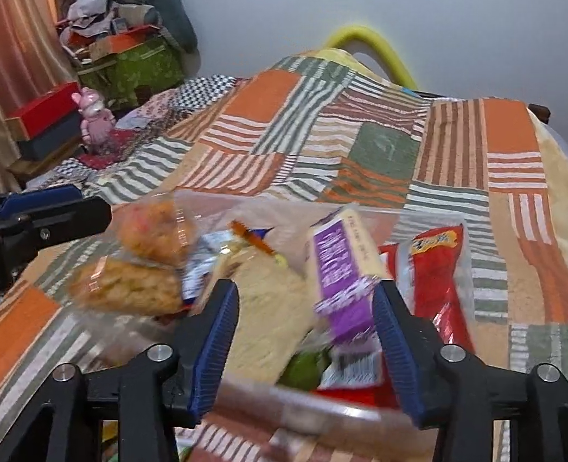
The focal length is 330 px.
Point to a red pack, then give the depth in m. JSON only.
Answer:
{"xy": [438, 283], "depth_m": 0.157}

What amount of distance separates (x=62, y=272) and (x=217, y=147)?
36.9 cm

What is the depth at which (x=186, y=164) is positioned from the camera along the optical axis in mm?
595

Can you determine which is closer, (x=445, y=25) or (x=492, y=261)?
(x=492, y=261)

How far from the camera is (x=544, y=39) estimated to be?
0.937 meters

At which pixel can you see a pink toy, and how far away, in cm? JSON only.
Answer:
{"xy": [94, 114], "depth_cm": 93.5}

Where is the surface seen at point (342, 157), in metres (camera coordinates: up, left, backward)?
(0.113, -0.091, -0.507)

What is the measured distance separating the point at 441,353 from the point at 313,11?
62.36 inches

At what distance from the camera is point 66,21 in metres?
1.341

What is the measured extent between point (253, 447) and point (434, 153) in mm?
510

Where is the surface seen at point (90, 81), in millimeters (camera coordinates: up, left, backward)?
(748, 1017, -1405)

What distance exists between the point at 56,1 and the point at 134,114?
1.234 m

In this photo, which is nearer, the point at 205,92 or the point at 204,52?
the point at 205,92

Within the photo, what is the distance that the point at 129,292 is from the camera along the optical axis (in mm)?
198

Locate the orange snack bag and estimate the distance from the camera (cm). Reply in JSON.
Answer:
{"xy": [151, 250], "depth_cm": 22.2}

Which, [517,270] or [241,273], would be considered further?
[517,270]

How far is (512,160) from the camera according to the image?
45.0 cm

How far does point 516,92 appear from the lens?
3.831 feet

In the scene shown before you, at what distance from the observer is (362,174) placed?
49.2 cm

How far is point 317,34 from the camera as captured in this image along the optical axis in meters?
1.359

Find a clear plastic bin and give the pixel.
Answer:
[340,413]

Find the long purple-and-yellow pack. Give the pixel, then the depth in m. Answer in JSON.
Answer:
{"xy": [340, 272], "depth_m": 0.170}
